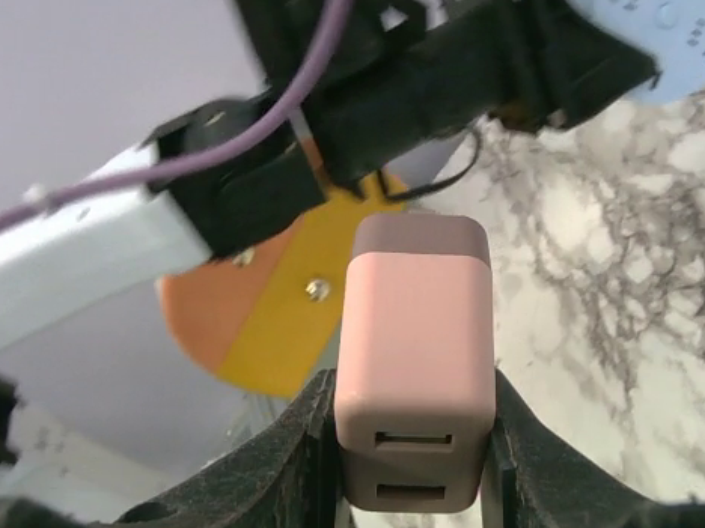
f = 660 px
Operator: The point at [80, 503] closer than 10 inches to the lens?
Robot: no
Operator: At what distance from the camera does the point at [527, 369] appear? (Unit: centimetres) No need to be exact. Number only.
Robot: 52
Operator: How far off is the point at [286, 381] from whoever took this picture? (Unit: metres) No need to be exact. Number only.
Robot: 0.60
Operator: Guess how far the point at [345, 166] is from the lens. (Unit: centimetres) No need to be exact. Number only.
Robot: 36
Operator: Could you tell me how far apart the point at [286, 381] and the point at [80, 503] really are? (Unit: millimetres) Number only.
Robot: 193
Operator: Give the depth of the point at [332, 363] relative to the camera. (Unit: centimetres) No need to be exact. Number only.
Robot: 61
